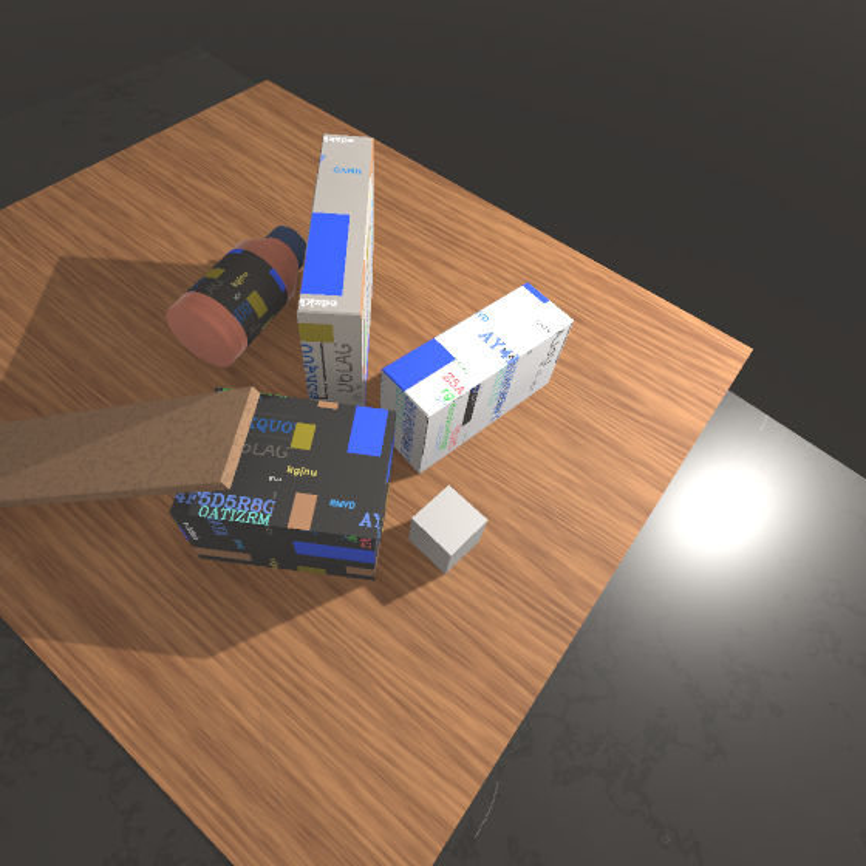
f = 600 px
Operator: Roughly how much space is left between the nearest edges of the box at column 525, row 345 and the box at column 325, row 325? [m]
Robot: 0.010 m
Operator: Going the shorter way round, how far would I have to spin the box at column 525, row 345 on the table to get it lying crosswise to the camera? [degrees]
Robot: 41 degrees
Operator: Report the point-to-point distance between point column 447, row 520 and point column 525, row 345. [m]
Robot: 0.107 m
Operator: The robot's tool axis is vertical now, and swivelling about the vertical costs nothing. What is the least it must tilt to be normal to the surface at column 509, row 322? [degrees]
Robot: 0 degrees
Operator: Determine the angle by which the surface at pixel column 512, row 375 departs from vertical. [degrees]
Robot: 0 degrees
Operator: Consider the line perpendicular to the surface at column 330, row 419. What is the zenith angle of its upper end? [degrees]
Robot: 0 degrees
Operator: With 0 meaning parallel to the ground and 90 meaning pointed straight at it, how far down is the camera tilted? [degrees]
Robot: 57 degrees
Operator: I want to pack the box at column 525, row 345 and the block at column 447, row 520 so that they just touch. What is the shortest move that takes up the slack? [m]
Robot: 0.025 m
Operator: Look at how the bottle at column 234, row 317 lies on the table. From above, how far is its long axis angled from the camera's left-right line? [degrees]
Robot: 64 degrees
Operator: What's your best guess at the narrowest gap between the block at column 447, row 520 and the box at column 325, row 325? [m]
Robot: 0.066 m
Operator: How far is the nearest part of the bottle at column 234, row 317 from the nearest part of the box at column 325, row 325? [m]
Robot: 0.014 m
